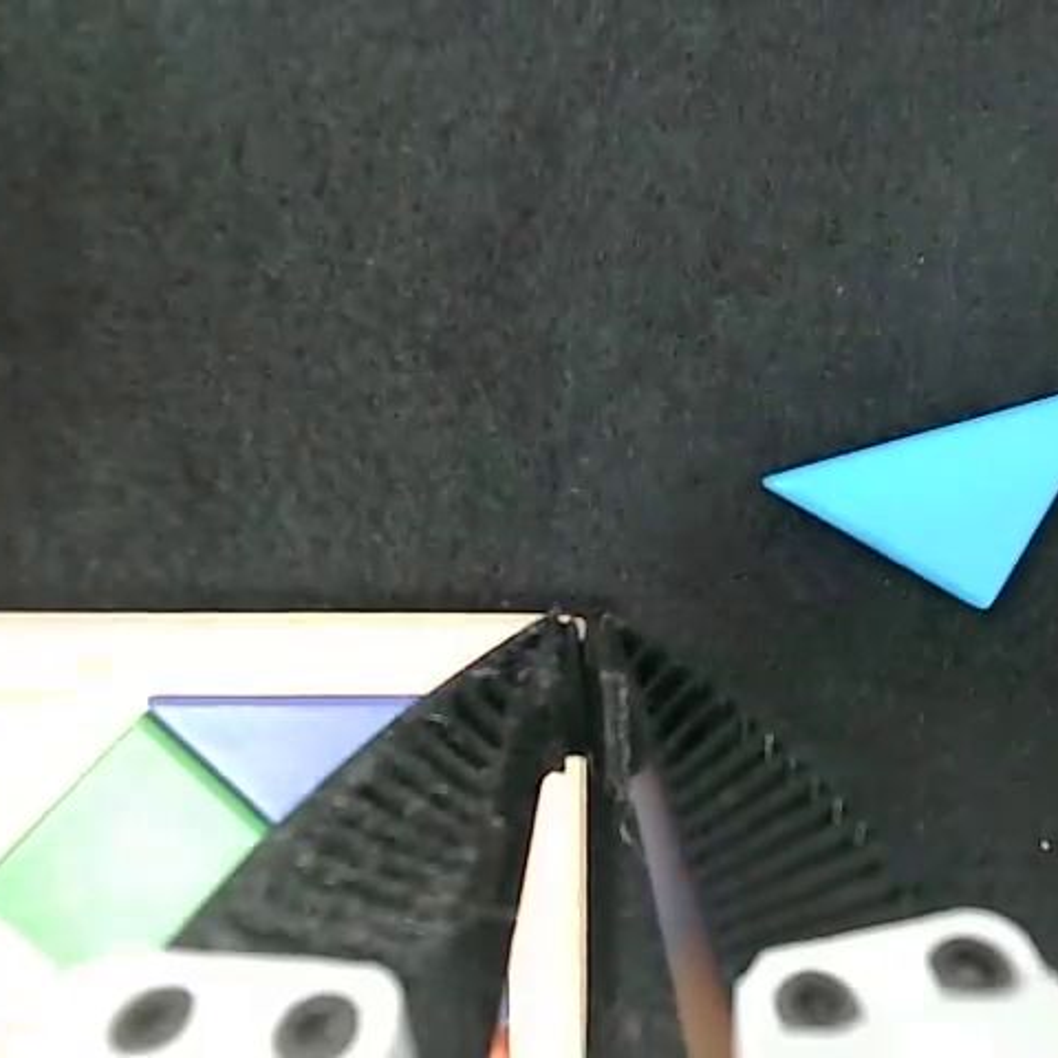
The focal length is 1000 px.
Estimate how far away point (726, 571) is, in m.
0.14
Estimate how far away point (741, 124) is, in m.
0.14
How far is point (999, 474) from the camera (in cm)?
13.6
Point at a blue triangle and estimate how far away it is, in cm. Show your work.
Location: (951, 497)
Edge pixels: (937, 428), (988, 608)
Apparent span = √((988 - 937)² + (608 - 428)²) = 187 px
Real span ≈ 2.6 cm
Depth = focal length · real span / apparent span = 1000 · 2.6 / 187 = 13.9 cm
